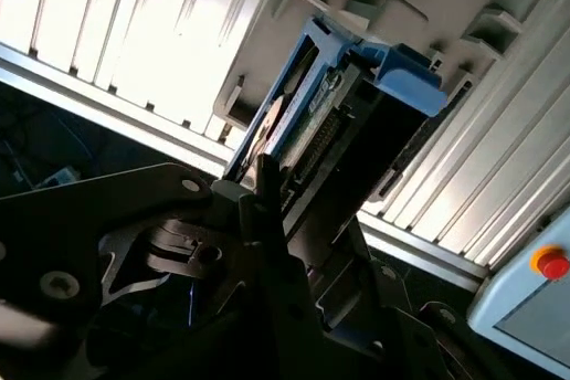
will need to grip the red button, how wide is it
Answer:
30 mm
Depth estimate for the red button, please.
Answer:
467 mm
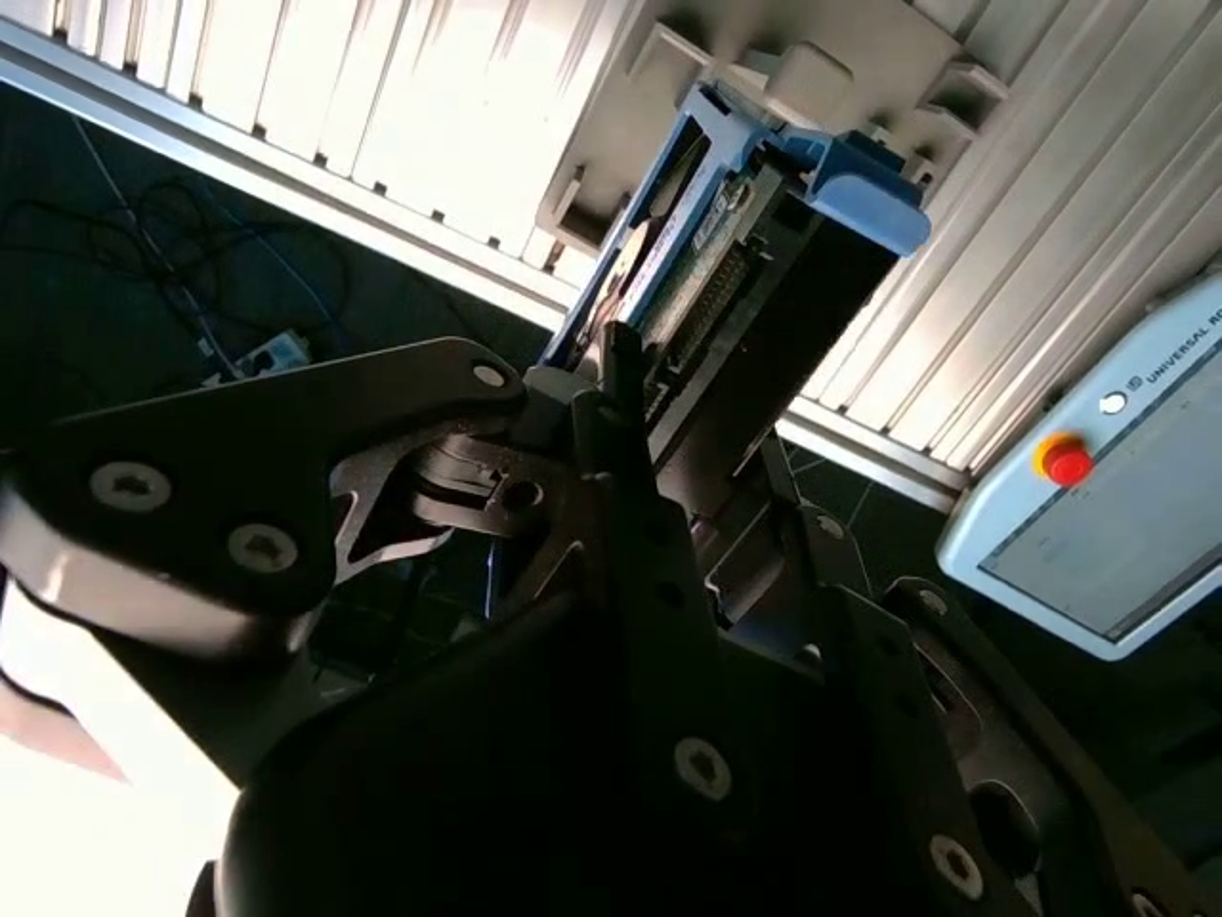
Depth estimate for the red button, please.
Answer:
520 mm
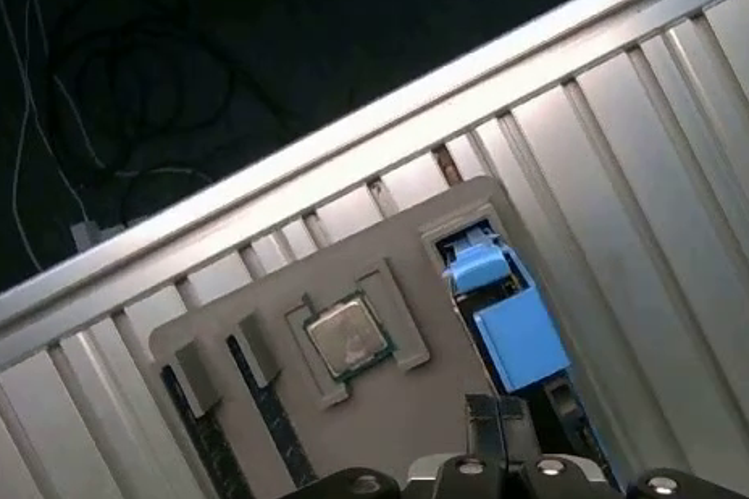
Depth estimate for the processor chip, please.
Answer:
329 mm
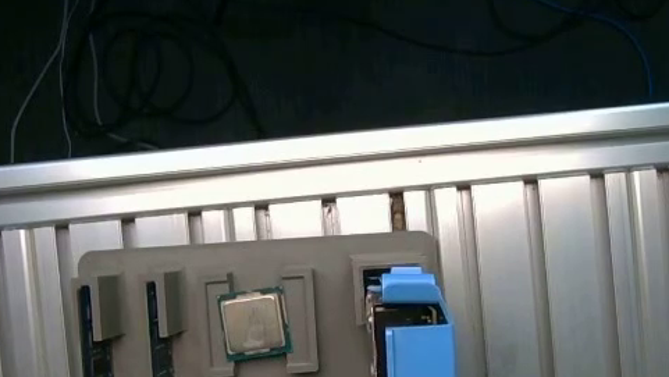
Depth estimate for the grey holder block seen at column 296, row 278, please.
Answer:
309 mm
